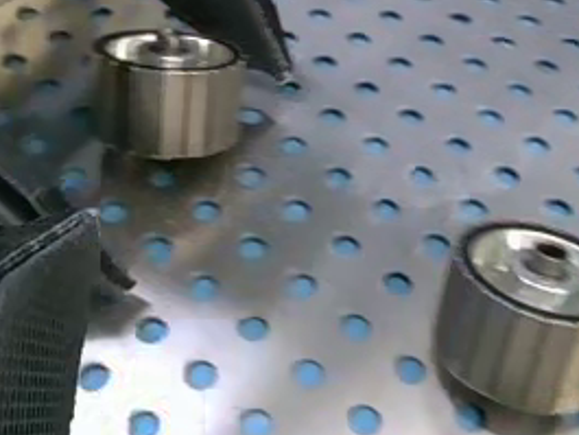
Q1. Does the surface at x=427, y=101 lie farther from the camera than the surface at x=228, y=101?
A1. Yes

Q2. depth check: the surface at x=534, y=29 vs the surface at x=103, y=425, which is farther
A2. surface at x=534, y=29

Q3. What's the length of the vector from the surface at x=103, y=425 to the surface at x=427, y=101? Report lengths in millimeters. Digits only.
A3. 122

